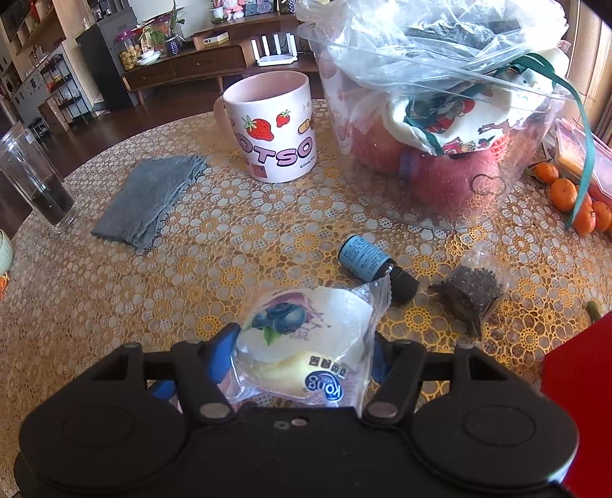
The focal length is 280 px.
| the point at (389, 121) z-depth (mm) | 184 |
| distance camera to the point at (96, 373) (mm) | 63 |
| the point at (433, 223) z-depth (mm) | 228 |
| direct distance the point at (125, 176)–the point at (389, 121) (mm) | 364 |
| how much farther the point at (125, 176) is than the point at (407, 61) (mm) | 204 |
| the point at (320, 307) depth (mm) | 129 |
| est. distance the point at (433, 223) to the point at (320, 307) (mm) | 155 |
